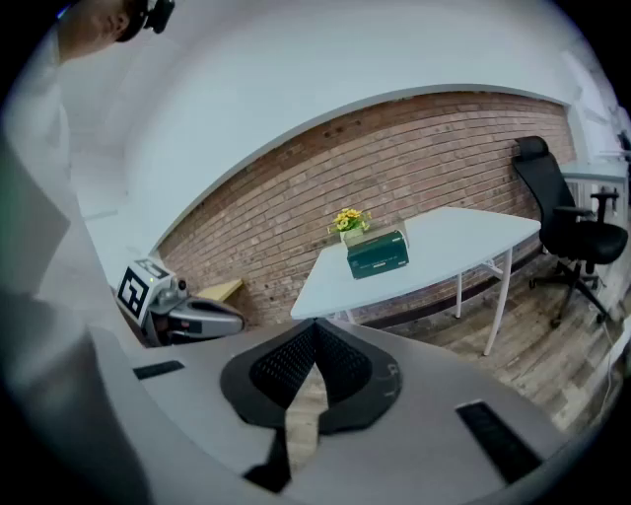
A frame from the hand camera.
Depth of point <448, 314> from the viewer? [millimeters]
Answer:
about 829 mm
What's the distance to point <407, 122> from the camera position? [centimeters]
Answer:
about 60.5 cm
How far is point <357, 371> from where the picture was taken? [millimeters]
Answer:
about 63 mm
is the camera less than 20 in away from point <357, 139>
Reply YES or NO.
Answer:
NO
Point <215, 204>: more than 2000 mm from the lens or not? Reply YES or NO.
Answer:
NO
